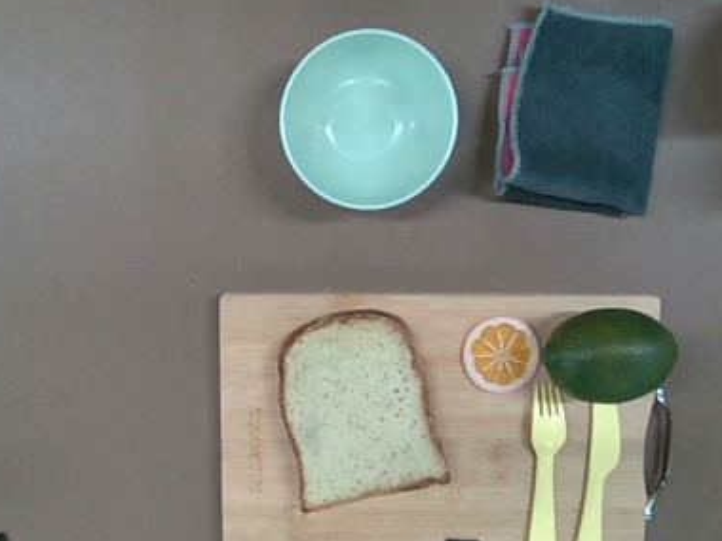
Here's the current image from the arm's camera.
> Which is it in the photo: is the bread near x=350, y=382 to the left or to the right of the orange slice?
A: right
B: left
B
> Is the bread thinner than 5 centimeters in width?
A: No
B: Yes
A
